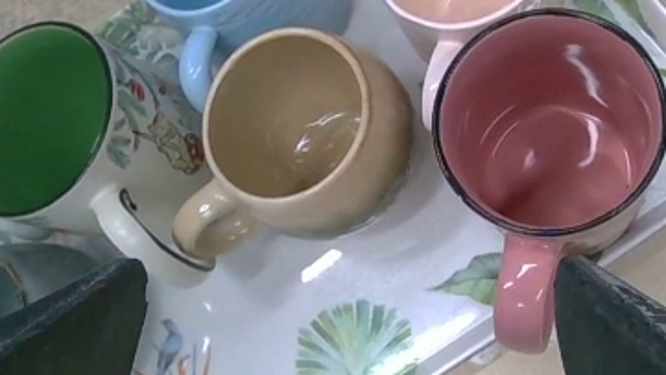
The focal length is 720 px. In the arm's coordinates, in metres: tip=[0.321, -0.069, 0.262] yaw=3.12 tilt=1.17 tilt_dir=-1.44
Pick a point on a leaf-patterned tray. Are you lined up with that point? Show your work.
Leaf-patterned tray: pixel (301, 340)
Spot straight below the gripper: (520, 339)
Error right in the picture ≈ -0.119 m
Error up in the picture ≈ 0.000 m
Picture right, in the arm's axes = (cos(yaw), sin(yaw)) = (cos(3.12), sin(3.12)) = (-1.000, 0.022)
Picture up, in the arm's axes = (-sin(yaw), cos(yaw)) = (-0.022, -1.000)
Move = error right * picture right + error up * picture up = -0.119 * (-1.000, 0.022) + 0.000 * (-0.022, -1.000) = (0.119, -0.003) m
New position = tip + move = (0.321, -0.069) + (0.119, -0.003) = (0.440, -0.072) m
Length of the move = sqrt(0.119^2 + (-0.003)^2) = 0.119 m
Lined up (within 0.02 m)? 0.119 >= 0.02, so no
